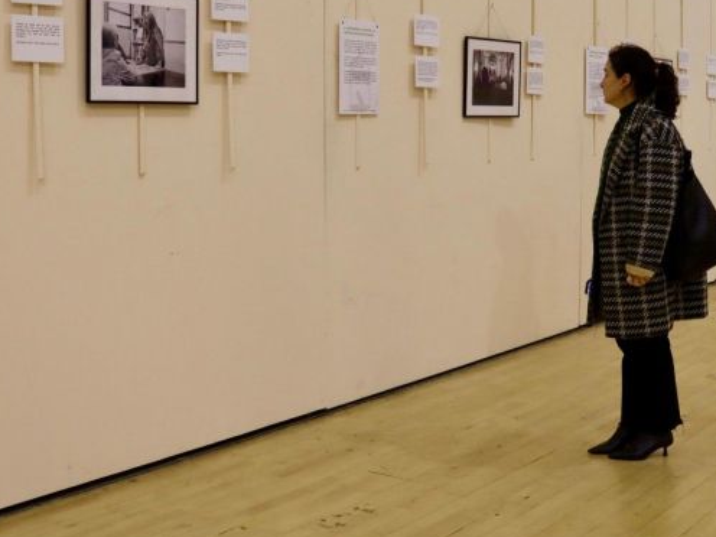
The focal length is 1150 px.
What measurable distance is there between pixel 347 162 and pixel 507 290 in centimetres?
208

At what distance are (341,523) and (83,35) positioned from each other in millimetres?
2378

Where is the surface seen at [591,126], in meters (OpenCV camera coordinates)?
(1.86, -1.13, 9.07)

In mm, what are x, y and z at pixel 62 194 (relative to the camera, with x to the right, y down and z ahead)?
(-1274, -325, 5062)

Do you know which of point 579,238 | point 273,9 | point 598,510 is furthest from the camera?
point 579,238

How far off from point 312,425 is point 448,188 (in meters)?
1.91

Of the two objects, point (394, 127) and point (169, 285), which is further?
point (394, 127)

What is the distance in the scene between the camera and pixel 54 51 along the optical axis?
495cm

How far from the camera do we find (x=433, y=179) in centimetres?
726

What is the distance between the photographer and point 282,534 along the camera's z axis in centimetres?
469

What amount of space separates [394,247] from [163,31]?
7.06ft

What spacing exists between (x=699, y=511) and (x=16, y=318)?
2997mm

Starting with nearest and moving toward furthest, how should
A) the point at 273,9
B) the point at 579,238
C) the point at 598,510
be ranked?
the point at 598,510 → the point at 273,9 → the point at 579,238

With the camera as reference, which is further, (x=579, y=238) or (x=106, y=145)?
(x=579, y=238)

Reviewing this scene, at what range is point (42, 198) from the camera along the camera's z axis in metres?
4.98

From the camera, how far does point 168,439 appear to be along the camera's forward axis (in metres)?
5.65

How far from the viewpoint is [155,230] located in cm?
549

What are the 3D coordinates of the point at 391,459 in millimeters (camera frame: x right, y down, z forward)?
(170, 934, 5717)

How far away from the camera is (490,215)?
7879 millimetres

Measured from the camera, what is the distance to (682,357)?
808cm

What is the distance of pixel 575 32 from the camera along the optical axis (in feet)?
28.9

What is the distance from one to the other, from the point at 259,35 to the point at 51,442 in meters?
2.26
